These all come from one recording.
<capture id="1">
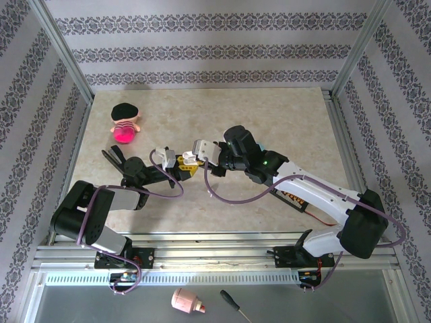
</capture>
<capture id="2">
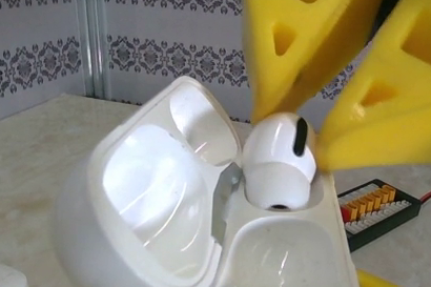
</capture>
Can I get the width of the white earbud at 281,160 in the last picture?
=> 1.4 cm.
